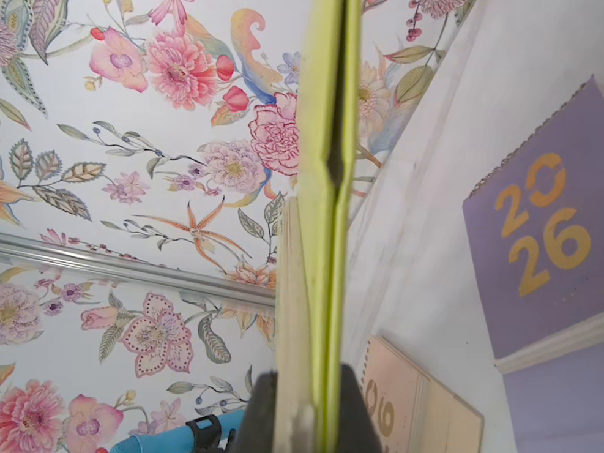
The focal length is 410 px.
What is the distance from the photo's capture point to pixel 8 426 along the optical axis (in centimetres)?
75.3

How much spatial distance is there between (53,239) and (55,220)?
0.067 metres

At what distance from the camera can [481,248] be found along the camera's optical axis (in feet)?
1.169

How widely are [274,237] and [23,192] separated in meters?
0.493

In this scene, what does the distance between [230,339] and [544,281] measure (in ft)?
2.515

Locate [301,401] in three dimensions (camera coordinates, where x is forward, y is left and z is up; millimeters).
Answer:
(77, 0, -28)

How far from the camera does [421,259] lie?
1.550ft

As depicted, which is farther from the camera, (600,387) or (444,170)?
(444,170)

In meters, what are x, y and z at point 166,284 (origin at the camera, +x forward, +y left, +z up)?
(0.962, 0.311, -0.116)

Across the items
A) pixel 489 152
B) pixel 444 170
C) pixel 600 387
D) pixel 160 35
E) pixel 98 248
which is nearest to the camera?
pixel 600 387

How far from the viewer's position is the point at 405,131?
580 mm

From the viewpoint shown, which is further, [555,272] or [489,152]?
[489,152]

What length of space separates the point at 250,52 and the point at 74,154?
381mm

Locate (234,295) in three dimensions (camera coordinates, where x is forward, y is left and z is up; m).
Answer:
(0.986, 0.159, -0.143)

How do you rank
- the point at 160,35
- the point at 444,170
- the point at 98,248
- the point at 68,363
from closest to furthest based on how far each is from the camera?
the point at 444,170
the point at 160,35
the point at 68,363
the point at 98,248

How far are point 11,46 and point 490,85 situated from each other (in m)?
0.634

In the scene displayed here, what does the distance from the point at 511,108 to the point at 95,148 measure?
63.9 centimetres

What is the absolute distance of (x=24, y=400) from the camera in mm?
779

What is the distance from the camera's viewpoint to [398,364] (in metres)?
0.463

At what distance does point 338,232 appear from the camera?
0.234ft

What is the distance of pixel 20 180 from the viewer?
75.9 centimetres

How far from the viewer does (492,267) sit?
34.1cm

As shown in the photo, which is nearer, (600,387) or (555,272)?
(600,387)
